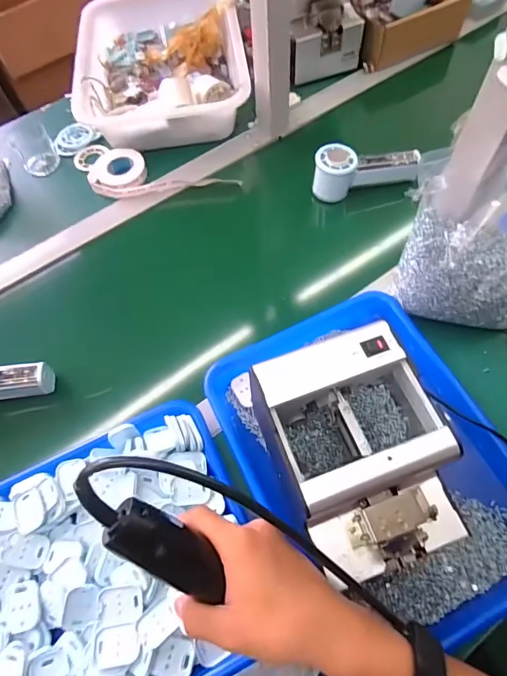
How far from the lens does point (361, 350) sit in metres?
0.350

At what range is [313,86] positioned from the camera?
2.448 ft

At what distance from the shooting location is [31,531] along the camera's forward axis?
1.373 ft

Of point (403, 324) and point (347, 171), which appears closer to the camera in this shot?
point (403, 324)

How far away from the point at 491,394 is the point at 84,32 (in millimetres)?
791

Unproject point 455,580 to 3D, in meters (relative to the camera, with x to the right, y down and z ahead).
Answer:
(0.188, 0.226, 0.394)

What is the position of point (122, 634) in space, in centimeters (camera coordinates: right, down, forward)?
(-11.5, 26.0, 37.1)

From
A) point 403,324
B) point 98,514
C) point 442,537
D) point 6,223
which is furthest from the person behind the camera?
point 6,223

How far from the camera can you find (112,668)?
0.358 meters

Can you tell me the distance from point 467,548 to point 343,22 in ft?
2.476

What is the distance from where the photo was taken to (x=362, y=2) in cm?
76.1

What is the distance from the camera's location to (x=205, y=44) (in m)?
0.719

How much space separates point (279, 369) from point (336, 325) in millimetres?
184

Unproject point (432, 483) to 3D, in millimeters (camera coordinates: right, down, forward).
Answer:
(152, 124, 361)

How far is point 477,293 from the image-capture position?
0.451m

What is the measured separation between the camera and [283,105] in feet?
2.092

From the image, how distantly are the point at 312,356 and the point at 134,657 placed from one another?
0.300 metres

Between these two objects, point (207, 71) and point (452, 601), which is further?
point (207, 71)

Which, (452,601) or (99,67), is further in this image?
(99,67)

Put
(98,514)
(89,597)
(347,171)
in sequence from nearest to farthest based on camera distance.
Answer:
(98,514), (89,597), (347,171)

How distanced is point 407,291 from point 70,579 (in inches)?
17.88

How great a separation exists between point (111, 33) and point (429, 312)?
740 mm

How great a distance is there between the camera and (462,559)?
0.402 m
